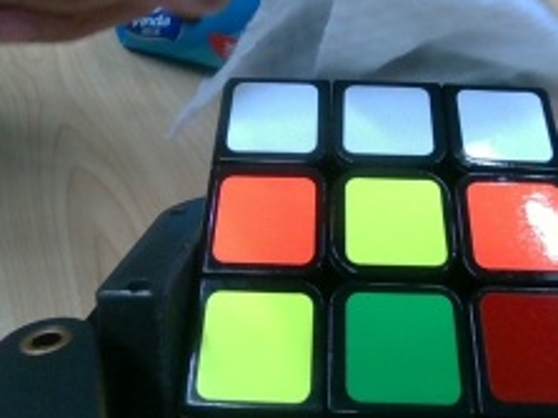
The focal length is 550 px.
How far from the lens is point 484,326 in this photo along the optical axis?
64 mm

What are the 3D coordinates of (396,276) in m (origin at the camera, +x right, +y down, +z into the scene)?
(0.015, 0.009, 0.069)

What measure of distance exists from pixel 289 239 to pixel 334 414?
0.076ft

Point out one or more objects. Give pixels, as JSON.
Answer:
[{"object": "wipe", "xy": [391, 1]}]

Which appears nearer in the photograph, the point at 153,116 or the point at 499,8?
the point at 499,8

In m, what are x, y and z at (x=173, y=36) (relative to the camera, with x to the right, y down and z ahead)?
(-0.050, -0.083, 0.266)

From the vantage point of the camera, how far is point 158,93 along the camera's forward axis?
0.894 feet

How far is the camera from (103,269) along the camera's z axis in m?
0.207

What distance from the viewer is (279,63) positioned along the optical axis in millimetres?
131

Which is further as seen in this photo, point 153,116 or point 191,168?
point 153,116

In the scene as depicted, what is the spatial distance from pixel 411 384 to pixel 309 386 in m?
0.012

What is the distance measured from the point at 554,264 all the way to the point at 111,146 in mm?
213

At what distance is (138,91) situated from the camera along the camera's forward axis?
273mm

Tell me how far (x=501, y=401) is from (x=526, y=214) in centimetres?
2.5

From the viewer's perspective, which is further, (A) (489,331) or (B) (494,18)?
(B) (494,18)

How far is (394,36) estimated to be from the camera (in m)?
0.114

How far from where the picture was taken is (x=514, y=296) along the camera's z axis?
66mm

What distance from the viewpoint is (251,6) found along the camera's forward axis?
0.245 metres
